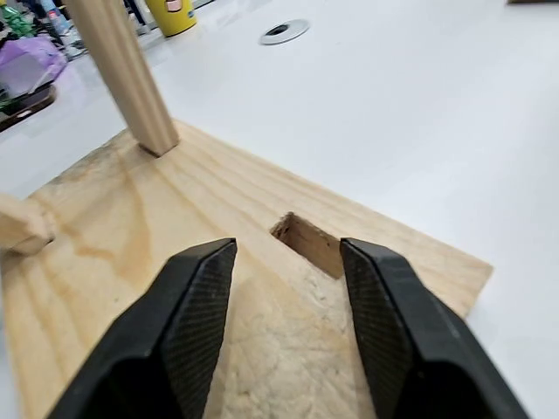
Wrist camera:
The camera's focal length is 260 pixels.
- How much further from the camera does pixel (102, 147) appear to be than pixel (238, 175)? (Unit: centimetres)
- 6.7 cm.
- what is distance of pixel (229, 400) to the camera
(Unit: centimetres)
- 8.3 cm.
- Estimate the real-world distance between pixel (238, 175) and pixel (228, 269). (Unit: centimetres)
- 8.3 cm.
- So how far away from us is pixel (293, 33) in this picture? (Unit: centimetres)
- 31.7 cm.
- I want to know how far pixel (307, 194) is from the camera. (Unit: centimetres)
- 13.8 cm.
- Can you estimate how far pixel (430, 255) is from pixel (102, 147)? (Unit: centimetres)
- 25.8 cm.
